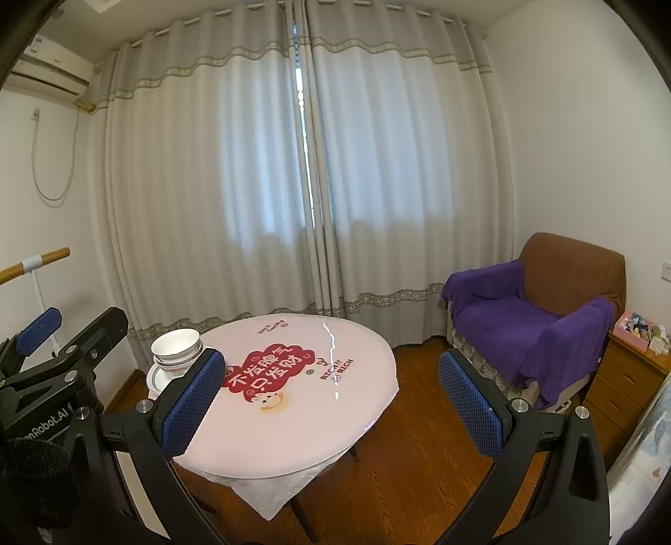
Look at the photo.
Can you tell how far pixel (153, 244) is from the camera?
118.3 centimeters.
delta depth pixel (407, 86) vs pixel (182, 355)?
66.0 centimeters.
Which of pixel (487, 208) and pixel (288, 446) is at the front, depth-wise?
Pixel (288, 446).
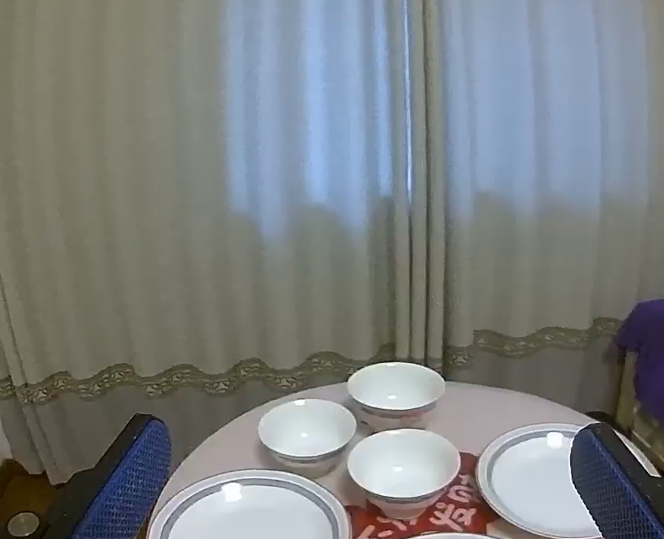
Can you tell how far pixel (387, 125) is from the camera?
122.2 centimeters.
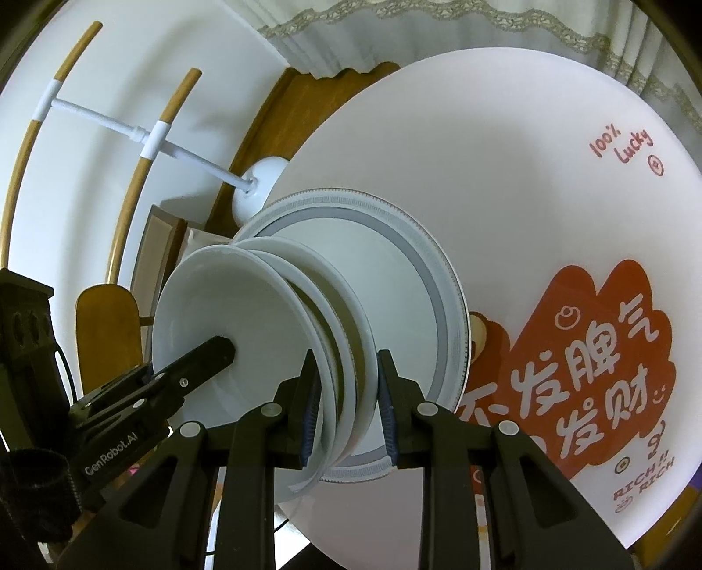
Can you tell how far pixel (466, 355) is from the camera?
12.7 centimeters.
